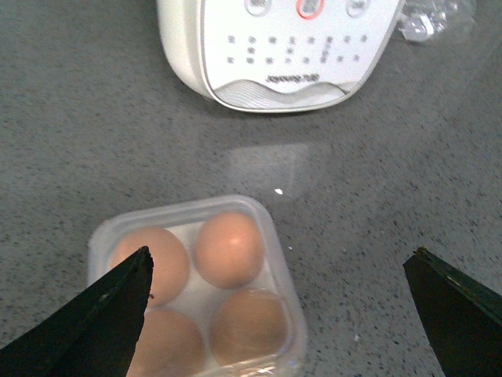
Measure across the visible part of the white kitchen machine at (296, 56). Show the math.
Real size ~ 18.6 cm
Edges: (166, 56), (380, 56)
Size in the image = 380 - 166 = 214 px
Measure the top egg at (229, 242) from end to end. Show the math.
Real size ~ 4.1 cm
Edges: (229, 212), (229, 288)
Size in the image = 288 - 212 = 76 px
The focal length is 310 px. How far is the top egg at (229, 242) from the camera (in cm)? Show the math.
Distance from the camera = focal length * real size / size in the image = 310 * 4.1 / 76 = 16.7 cm
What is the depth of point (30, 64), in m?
0.324
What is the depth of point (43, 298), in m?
0.196
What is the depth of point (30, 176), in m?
0.245
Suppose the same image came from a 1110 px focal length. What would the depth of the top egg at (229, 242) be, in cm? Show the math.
Distance from the camera = focal length * real size / size in the image = 1110 * 4.1 / 76 = 59.9 cm
